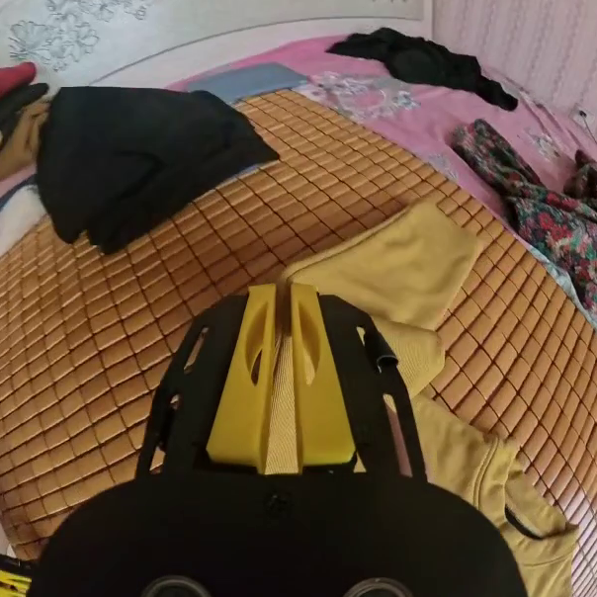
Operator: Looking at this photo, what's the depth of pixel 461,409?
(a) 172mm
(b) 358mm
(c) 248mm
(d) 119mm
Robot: (c)
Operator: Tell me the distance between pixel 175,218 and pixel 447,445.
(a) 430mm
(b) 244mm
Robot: (a)
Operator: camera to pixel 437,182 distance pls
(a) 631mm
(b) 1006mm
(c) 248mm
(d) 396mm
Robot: (d)
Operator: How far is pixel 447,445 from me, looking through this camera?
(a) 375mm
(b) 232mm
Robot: (b)
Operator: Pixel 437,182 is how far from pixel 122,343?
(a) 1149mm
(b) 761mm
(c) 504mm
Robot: (c)
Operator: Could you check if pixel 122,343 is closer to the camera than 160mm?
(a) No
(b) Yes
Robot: (a)
